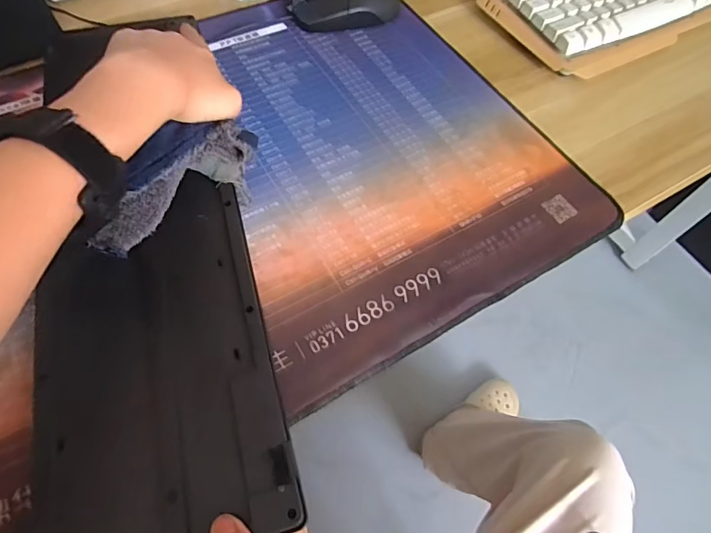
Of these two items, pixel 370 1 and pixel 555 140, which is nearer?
pixel 555 140

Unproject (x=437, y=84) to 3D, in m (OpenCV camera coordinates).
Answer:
(0.080, -0.178, 0.443)

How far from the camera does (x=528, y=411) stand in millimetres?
1178

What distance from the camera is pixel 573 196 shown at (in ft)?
1.264

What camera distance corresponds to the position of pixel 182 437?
0.263 metres

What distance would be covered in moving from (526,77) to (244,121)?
0.280 metres

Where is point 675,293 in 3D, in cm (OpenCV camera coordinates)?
(83.8, 6.8, 122.0)

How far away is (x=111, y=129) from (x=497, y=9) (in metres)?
0.425

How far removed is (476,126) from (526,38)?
138 millimetres

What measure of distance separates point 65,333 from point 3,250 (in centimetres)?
10.7

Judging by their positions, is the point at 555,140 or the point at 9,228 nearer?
the point at 9,228

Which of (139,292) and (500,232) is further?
(500,232)

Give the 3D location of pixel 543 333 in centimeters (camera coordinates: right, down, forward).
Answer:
(47.5, 16.8, 117.8)

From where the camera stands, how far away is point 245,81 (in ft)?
1.400

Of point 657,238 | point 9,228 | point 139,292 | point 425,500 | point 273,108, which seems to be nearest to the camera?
point 9,228

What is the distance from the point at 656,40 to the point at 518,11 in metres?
0.152

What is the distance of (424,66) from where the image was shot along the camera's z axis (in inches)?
17.87

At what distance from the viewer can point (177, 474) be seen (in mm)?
253

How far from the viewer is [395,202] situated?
372mm

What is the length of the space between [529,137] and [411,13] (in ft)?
0.637

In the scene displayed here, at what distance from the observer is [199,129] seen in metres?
0.328

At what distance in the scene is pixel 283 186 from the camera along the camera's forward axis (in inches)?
14.67

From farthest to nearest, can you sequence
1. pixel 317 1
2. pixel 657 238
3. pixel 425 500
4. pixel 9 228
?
pixel 657 238 → pixel 425 500 → pixel 317 1 → pixel 9 228
